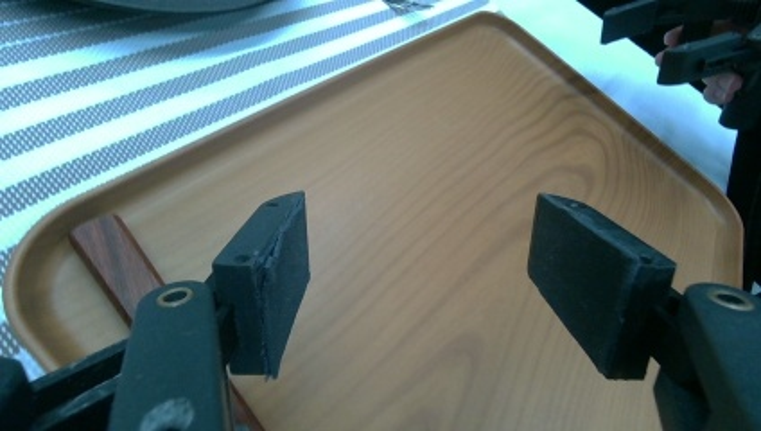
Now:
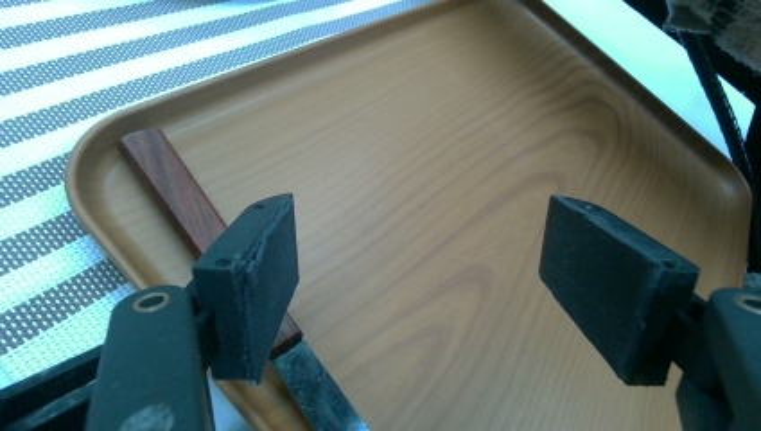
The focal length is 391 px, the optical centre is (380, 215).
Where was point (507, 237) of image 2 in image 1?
[496, 298]
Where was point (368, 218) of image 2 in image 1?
[348, 291]
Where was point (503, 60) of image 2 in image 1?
[486, 96]
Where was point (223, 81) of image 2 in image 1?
[187, 151]
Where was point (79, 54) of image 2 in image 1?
[29, 128]
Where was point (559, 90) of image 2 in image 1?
[544, 125]
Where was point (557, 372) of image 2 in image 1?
out of view
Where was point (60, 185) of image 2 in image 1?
[1, 286]
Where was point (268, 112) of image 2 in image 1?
[238, 179]
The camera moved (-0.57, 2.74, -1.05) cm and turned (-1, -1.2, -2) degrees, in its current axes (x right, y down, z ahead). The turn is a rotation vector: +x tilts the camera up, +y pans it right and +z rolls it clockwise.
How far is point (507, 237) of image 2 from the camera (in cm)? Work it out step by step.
In image 1: (496, 298)
Lens distortion: small
Without the rotation = (496, 298) rotated by (1, 1.2, 2) degrees = (502, 296)
Disparity in y = 296 - 237 = 59 px
Pixels from centre = 296 - 215 = 81 px
Depth = (focal length × move down - pixels from centre × move ahead) / disparity = (391 × 2.74 - 81 × (-1.05)) / 59 = (1071.34 - (-85.05)) / 59 = 1156.39 / 59 = 19.6 cm
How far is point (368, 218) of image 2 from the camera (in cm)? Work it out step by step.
In image 1: (348, 291)
Lens distortion: small
Without the rotation = (348, 291) rotated by (1, 1.2, 2) degrees = (354, 283)
Disparity in y = 283 - 218 = 65 px
Pixels from centre = 283 - 215 = 68 px
Depth = (focal length × move down - pixels from centre × move ahead) / disparity = (391 × 2.74 - 68 × (-1.05)) / 65 = (1071.34 - (-71.4)) / 65 = 1142.74 / 65 = 17.6 cm
